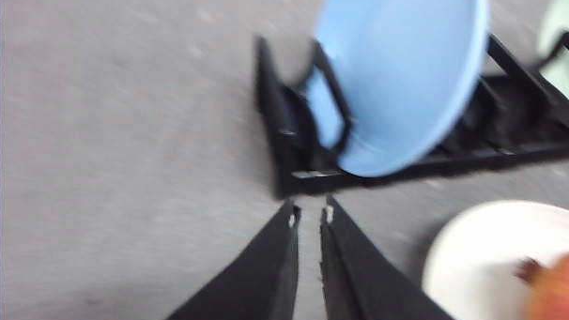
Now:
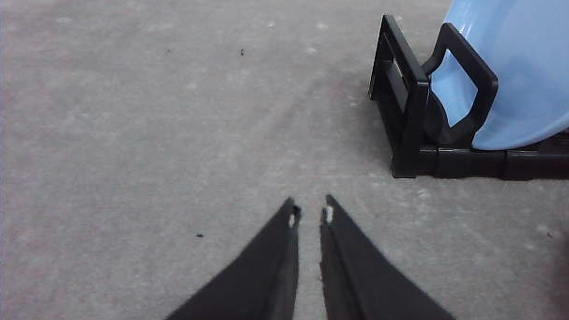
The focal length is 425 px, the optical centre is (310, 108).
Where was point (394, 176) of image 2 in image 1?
[277, 200]
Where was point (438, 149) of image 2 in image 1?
[309, 174]
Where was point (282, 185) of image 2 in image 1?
[172, 231]
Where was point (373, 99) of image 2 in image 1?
[259, 110]
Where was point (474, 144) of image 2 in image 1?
[340, 167]
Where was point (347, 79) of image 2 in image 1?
[233, 88]
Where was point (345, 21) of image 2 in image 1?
[229, 7]
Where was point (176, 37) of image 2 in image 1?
[42, 47]
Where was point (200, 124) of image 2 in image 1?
[81, 168]
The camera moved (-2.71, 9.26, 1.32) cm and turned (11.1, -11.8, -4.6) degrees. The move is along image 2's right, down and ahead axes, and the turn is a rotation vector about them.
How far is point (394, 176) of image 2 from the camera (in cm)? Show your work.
Same point in image 1: (277, 200)
Lens distortion: small
With the camera's turn undone = (277, 200) rotated by (-11.1, 11.8, 4.6) degrees = (354, 292)
Disparity in y = 292 - 176 = 116 px
Pixels from centre = 292 - 108 = 184 px
Depth = (focal length × move down - pixels from centre × move ahead) / disparity = (425 × 9.26 - 184 × 1.32) / 116 = (3935.5 - 242.88) / 116 = 3692.62 / 116 = 31.8 cm
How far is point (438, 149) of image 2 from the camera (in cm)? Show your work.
Same point in image 1: (309, 174)
Lens distortion: small
With the camera's turn undone = (309, 174) rotated by (-11.1, 11.8, 4.6) degrees = (391, 268)
Disparity in y = 268 - 149 = 119 px
Pixels from centre = 268 - 108 = 160 px
Depth = (focal length × move down - pixels from centre × move ahead) / disparity = (425 × 9.26 - 160 × 1.32) / 119 = (3935.5 - 211.2) / 119 = 3724.3 / 119 = 31.3 cm
